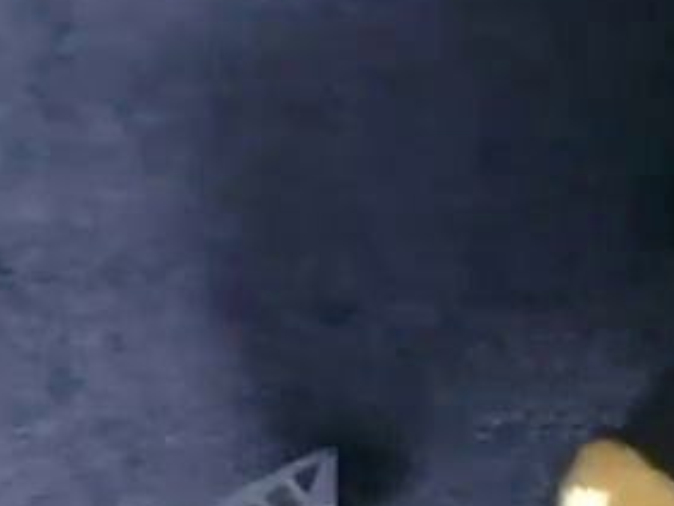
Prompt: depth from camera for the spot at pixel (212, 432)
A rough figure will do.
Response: 11 centimeters

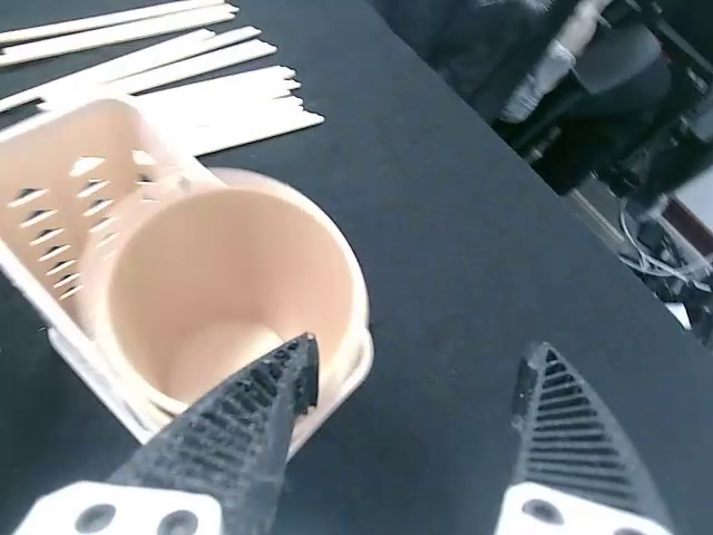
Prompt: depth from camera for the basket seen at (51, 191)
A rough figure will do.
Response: 20 centimeters

